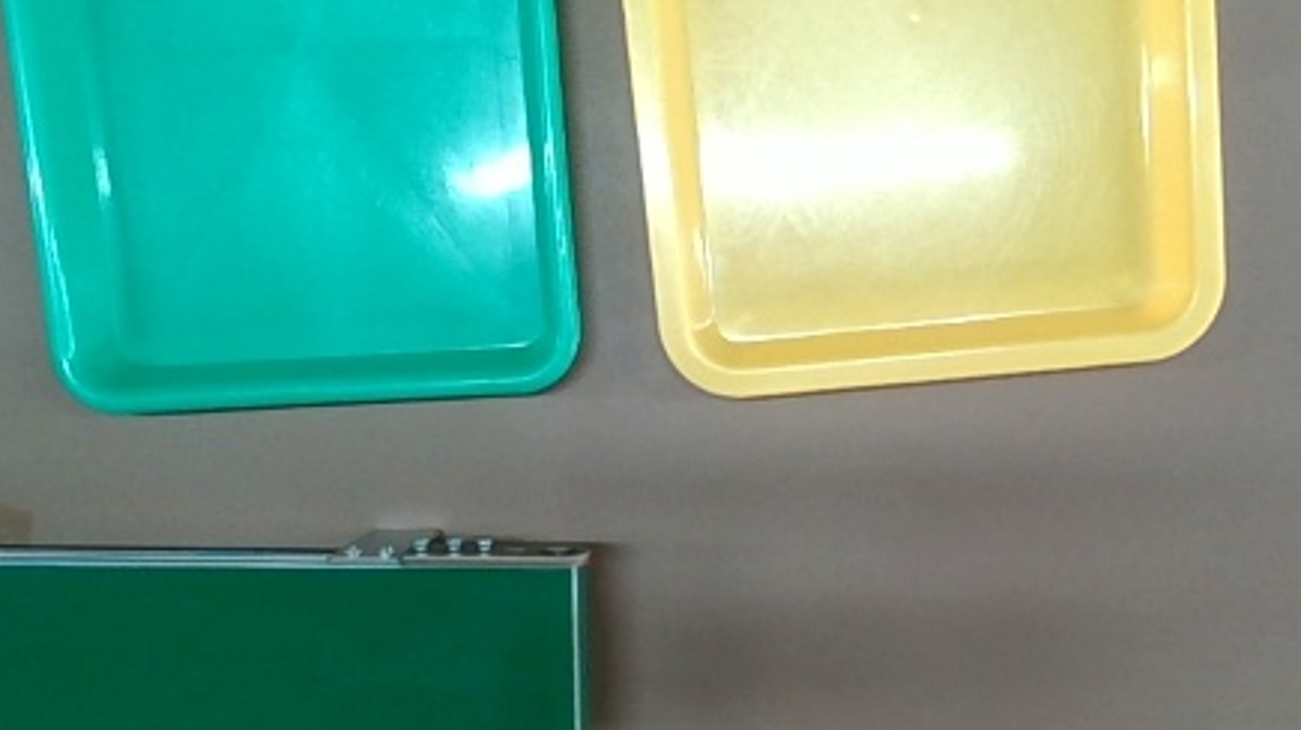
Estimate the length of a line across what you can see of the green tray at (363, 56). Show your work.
Real size ≈ 24.9 cm
Edge pixels: (16, 82), (553, 43)
Size in the image = √((553 − 16)² + (82 − 43)²) = 538 px
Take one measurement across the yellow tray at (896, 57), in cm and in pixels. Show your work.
Real size ≈ 26.4 cm
Edge pixels: (632, 68), (1212, 45)
Size in the image = √((1212 − 632)² + (68 − 45)²) = 580 px
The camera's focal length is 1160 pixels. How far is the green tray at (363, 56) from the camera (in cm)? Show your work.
Depth = focal length × real size / size in the image = 1160 × 24.9 / 538 = 53.7 cm
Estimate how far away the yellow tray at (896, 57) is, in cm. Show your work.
Depth = focal length × real size / size in the image = 1160 × 26.4 / 580 = 52.8 cm
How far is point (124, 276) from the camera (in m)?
0.56
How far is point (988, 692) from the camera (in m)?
0.59
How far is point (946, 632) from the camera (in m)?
0.59
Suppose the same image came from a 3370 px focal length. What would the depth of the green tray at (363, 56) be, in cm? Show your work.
Depth = focal length × real size / size in the image = 3370 × 24.9 / 538 = 156.0 cm
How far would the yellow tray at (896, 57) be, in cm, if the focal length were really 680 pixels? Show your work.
Depth = focal length × real size / size in the image = 680 × 26.4 / 580 = 31.0 cm
